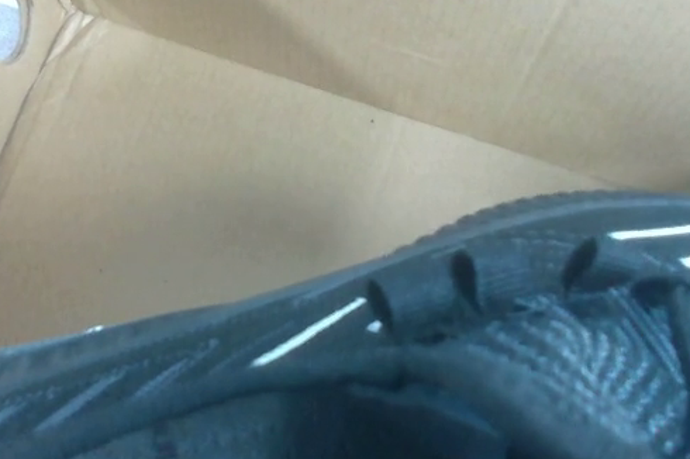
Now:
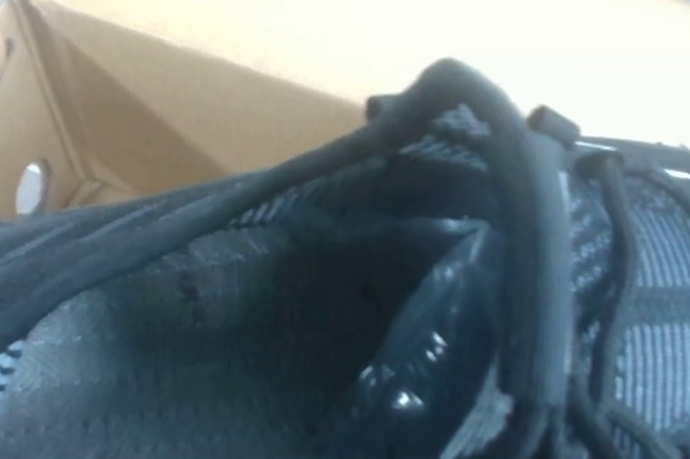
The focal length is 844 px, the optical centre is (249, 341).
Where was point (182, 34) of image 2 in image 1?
out of view
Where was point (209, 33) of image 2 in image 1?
out of view
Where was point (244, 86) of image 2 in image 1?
out of view
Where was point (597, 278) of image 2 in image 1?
out of view
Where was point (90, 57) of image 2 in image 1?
out of view
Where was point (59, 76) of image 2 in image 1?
out of view
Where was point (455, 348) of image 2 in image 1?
moved
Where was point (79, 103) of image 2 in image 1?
out of view
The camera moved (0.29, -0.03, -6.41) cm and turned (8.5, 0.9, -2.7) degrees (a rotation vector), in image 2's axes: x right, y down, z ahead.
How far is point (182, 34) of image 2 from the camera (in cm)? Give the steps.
Same point in image 1: out of view, so can't triangulate
Depth by eye ≈ 31.4 cm
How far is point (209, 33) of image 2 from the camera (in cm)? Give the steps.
Same point in image 1: out of view, so can't triangulate
Depth by eye ≈ 31.3 cm
